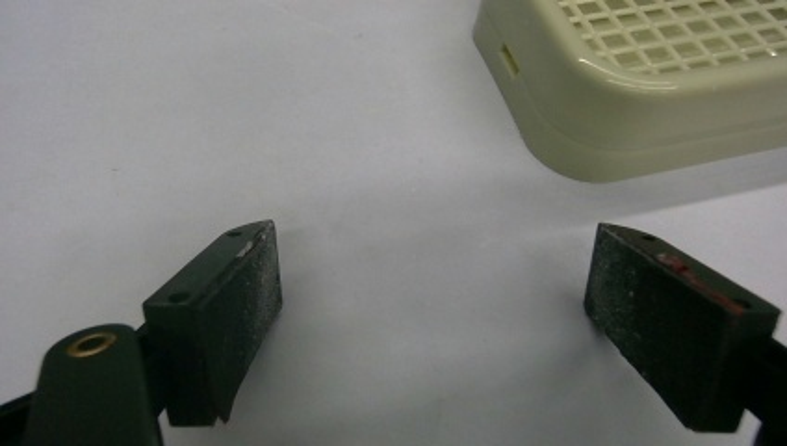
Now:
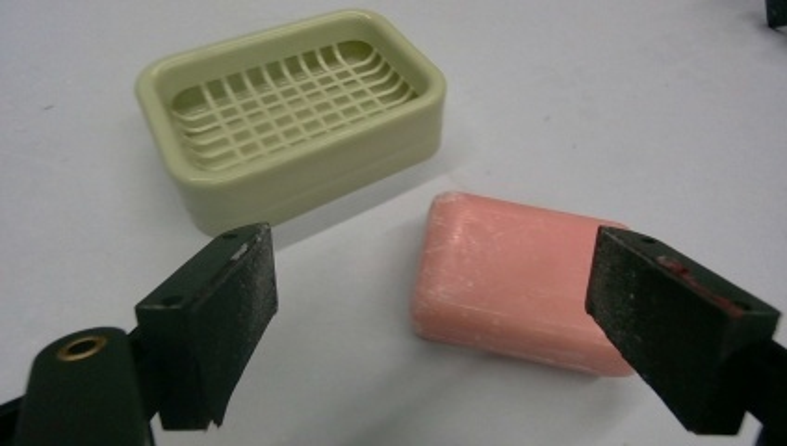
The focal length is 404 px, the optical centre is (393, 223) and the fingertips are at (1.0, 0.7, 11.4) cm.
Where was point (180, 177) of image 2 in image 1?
[590, 71]
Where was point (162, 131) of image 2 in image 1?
[550, 4]
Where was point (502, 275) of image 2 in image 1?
out of view
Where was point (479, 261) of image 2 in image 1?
out of view
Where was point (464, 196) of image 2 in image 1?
out of view
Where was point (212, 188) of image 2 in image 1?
[639, 95]
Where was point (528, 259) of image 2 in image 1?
out of view
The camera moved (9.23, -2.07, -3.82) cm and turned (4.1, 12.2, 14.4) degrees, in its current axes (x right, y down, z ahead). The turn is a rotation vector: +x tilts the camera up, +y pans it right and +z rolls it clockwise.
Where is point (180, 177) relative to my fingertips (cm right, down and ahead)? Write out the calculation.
In image 1: (590, 71)
Lens distortion: small
Without the rotation = (590, 71) rotated by (-4.1, -12.2, -14.4) degrees = (454, 82)
Disparity in x = 454 − 180 = 274 px
Pixels from centre = 454 − 393 = 61 px
Depth = (focal length × move right − pixels from centre × move ahead) ÷ disparity = (404 × 9.23 − 61 × (-3.82)) ÷ 274 = (3728.92 − (-233.02)) ÷ 274 = 3961.94 ÷ 274 = 14.5 cm
Right of the camera = (x − centre x) × depth ÷ focal length = (180 − 393) × 14.5 ÷ 404 = -7.6 cm
Down from the camera = (y − centre y) × depth ÷ focal length = (177 − 223) × 14.5 ÷ 404 = -1.7 cm
Offset = (right, down, depth) − fingertips = (-7.6, -1.7, 14.5) − (1.0, 0.7, 11.4) = (-8.6, -2.4, 3.1) cm
Would the fingertips close on that exact spot? no
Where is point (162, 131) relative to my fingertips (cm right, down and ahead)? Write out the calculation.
In image 1: (550, 4)
Lens distortion: small
Without the rotation = (550, 4) rotated by (-4.1, -12.2, -14.4) degrees = (404, 29)
Disparity in x = 404 − 162 = 242 px
Pixels from centre = 404 − 393 = 11 px
Depth = (focal length × move right − pixels from centre × move ahead) ÷ disparity = (404 × 9.23 − 11 × (-3.82)) ÷ 242 = (3728.92 − (-42.02)) ÷ 242 = 3770.94 ÷ 242 = 15.6 cm
Right of the camera = (x − centre x) × depth ÷ focal length = (162 − 393) × 15.6 ÷ 404 = -8.9 cm
Down from the camera = (y − centre y) × depth ÷ focal length = (131 − 223) × 15.6 ÷ 404 = -3.6 cm
Offset = (right, down, depth) − fingertips = (-8.9, -3.6, 15.6) − (1.0, 0.7, 11.4) = (-9.9, -4.3, 4.2) cm
Would the fingertips close on that exact spot? no
